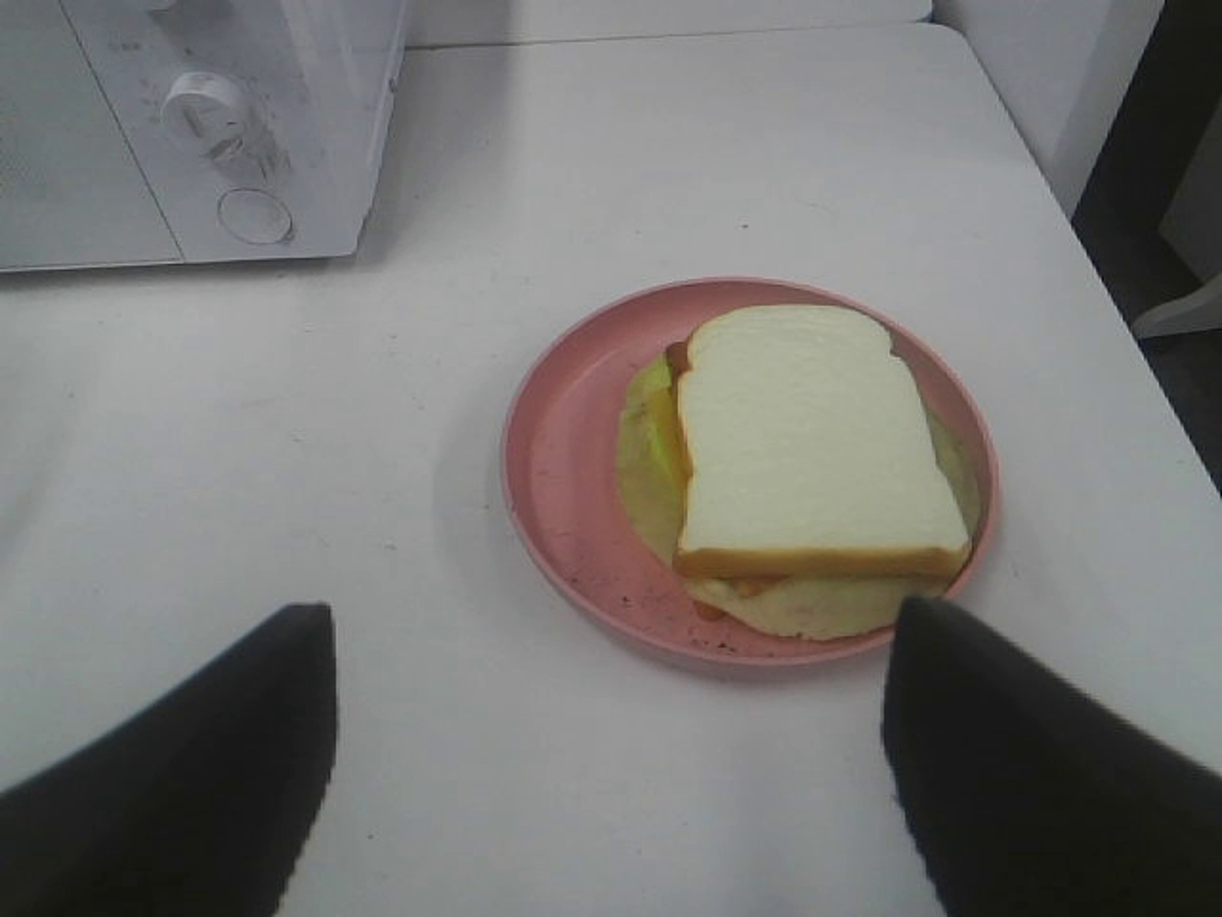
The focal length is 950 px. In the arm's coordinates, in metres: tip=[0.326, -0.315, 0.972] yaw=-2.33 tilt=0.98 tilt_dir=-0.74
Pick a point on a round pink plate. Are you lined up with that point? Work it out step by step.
Round pink plate: at (564, 480)
Spot straight below the gripper: below the image
Gap right in the image: about -0.021 m
Gap up in the image: about 0.182 m
Image right, in the arm's axes = (cos(yaw), sin(yaw)) = (cos(-2.33), sin(-2.33)) = (-0.688, -0.725)
Image up, in the arm's axes = (-sin(yaw), cos(yaw)) = (0.725, -0.688)
Move = gap right * image right + gap up * image up = -0.021 * (-0.688, -0.725) + 0.182 * (0.725, -0.688) = (0.146, -0.110) m
New position = tip + move = (0.326, -0.315) + (0.146, -0.110) = (0.472, -0.425) m
Length of the move = sqrt(0.146^2 + (-0.110)^2) = 0.183 m
Lined up (within 0.02 m)? 0.183 >= 0.02, so no
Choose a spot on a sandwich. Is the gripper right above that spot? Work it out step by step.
Sandwich: at (820, 461)
Spot straight below the gripper: below the image
Gap right in the image: about 0.082 m
Gap up in the image: about 0.159 m
Image right, in the arm's axes = (cos(yaw), sin(yaw)) = (cos(-2.33), sin(-2.33)) = (-0.688, -0.725)
Image up, in the arm's axes = (-sin(yaw), cos(yaw)) = (0.725, -0.688)
Move = gap right * image right + gap up * image up = 0.082 * (-0.688, -0.725) + 0.159 * (0.725, -0.688) = (0.059, -0.169) m
New position = tip + move = (0.326, -0.315) + (0.059, -0.169) = (0.385, -0.484) m
Length of the move = sqrt(0.059^2 + (-0.169)^2) = 0.179 m
Lined up (within 0.02 m)? 0.179 >= 0.02, so no
